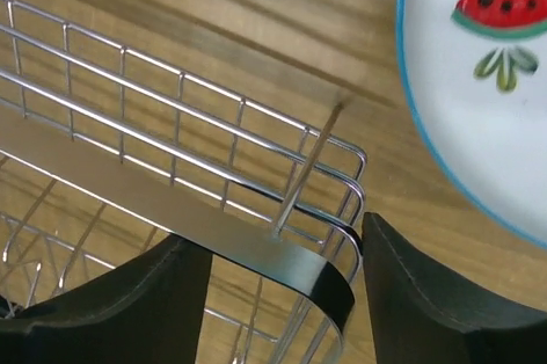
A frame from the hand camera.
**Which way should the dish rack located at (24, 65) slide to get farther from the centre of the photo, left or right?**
left

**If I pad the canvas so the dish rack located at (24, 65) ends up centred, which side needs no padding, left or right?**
right

